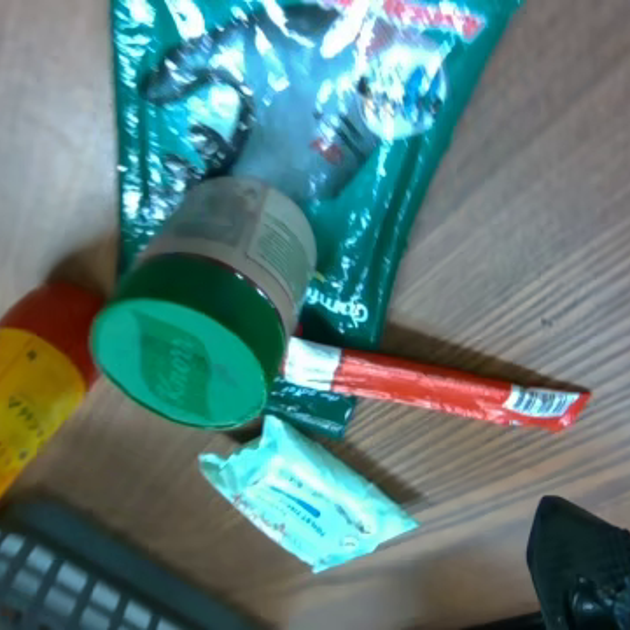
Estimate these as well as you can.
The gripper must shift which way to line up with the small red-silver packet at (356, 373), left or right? right
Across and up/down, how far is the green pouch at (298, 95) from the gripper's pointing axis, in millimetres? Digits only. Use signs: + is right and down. 14, -58
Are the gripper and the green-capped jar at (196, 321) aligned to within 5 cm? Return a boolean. True
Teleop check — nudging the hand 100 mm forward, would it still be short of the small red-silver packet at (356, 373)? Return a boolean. True
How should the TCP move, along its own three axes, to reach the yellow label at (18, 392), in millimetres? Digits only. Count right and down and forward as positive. -113, 74, 155
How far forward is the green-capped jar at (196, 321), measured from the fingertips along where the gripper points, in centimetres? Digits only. 9.0
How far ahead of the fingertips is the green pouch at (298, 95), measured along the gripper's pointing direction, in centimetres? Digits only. 14.3
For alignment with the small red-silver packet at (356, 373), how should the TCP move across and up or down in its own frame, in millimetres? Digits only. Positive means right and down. 47, 68
